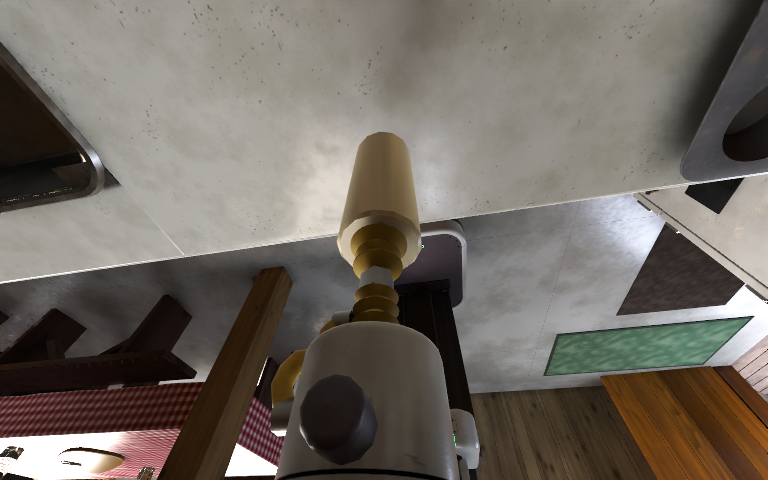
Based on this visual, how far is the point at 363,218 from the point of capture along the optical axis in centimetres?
11.3

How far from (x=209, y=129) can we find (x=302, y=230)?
13.1 centimetres

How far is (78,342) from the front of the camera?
88.43 inches

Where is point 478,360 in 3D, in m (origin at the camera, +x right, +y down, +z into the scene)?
(0.788, 1.005, 2.319)

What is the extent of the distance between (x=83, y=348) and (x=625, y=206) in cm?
392.9

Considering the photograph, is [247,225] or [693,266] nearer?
[247,225]

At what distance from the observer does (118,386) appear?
277.9 cm

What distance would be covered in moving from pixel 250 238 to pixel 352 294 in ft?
4.95

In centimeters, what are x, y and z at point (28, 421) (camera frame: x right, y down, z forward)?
(-177.8, 90.8, 139.1)

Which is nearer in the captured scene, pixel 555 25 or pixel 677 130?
pixel 555 25

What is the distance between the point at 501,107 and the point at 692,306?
253.0cm

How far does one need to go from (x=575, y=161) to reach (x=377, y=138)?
0.683 ft

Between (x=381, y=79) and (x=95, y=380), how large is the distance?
2422mm

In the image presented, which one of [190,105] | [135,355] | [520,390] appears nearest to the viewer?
[190,105]

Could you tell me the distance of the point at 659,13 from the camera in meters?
0.20

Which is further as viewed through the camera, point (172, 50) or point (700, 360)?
point (700, 360)

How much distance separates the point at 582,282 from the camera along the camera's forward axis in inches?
66.50

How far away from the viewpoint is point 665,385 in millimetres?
2263

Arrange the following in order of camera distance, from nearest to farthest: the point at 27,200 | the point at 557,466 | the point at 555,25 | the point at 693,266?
the point at 555,25, the point at 27,200, the point at 693,266, the point at 557,466

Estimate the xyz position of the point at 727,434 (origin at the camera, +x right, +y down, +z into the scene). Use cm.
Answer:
(243.2, 137.7, 196.9)

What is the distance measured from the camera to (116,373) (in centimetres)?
158.3

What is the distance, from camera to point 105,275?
5.657 ft

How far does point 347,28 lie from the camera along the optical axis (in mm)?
204
